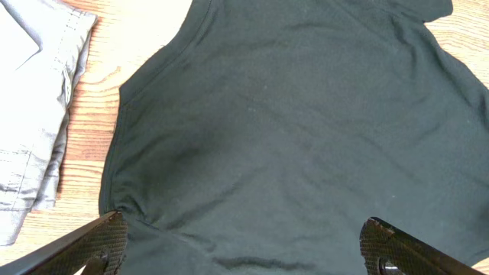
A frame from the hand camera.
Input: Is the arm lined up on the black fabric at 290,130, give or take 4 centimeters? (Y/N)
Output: N
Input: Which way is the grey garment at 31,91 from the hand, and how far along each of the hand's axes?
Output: 21.0 centimeters left; 0.7 centimeters up; 16.5 centimeters forward
